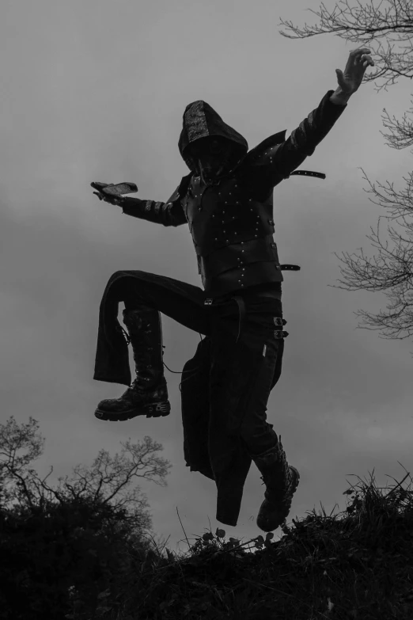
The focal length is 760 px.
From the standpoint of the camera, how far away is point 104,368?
20.3ft

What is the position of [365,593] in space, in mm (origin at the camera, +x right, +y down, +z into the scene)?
(1024, 1819, 4871)

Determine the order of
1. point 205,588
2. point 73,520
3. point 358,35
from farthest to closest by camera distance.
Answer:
point 358,35 → point 205,588 → point 73,520

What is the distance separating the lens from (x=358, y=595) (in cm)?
488

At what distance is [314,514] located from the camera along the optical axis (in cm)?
620

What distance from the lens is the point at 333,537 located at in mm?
5816

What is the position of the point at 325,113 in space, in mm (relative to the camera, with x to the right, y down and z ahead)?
(877, -1445, 5586)

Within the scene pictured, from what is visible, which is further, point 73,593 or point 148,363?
point 148,363

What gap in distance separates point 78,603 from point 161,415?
2.25 metres

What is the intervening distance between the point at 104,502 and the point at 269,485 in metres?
2.31

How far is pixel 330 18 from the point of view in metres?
9.27

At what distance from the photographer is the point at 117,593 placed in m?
5.16

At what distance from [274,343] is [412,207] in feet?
14.8

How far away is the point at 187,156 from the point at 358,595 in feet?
12.1

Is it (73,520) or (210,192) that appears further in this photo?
(210,192)

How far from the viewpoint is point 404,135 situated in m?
9.79

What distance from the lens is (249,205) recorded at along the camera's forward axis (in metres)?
6.15

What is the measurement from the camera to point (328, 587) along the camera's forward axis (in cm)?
512

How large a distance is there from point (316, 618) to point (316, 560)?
88 cm

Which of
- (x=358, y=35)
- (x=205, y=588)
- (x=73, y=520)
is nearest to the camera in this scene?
(x=73, y=520)

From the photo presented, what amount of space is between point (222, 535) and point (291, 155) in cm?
304

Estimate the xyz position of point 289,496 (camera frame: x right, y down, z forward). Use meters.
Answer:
(0.69, 1.55, 6.31)

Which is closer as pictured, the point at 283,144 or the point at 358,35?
the point at 283,144
